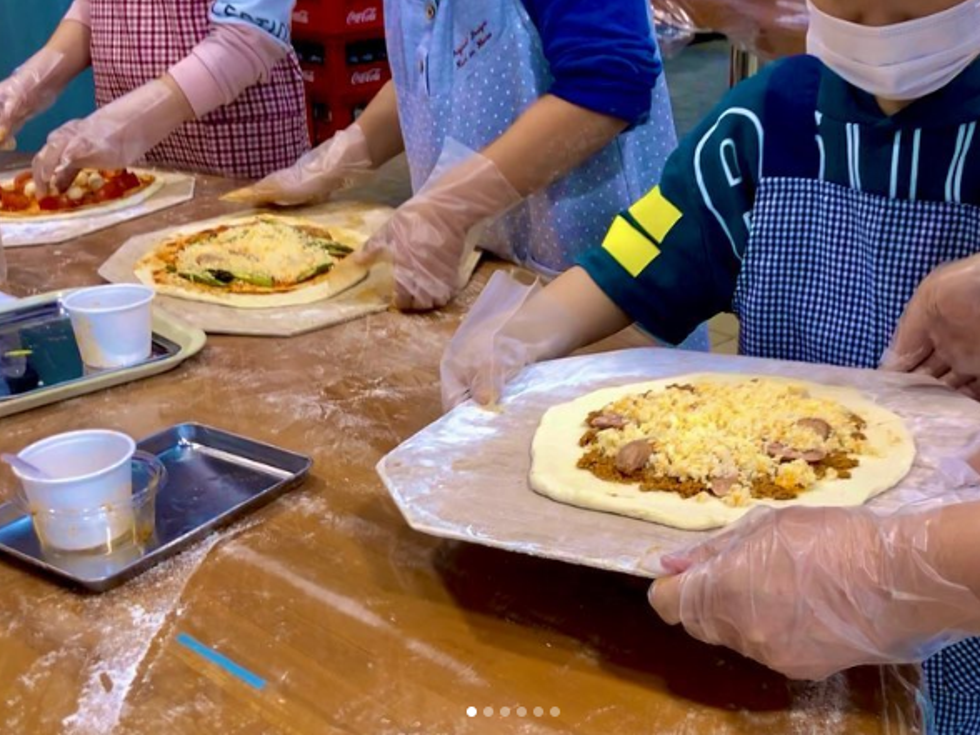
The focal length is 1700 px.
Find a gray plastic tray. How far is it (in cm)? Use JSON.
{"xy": [180, 504], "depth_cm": 116.6}
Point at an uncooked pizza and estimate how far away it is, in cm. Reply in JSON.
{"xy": [717, 447], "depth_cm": 115.1}
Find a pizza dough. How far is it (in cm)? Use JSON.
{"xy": [709, 507], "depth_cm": 108.3}
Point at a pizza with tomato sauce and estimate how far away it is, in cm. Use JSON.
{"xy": [75, 195], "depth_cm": 185.5}
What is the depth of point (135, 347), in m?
1.39
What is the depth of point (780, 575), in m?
0.96
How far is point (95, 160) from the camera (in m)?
1.88
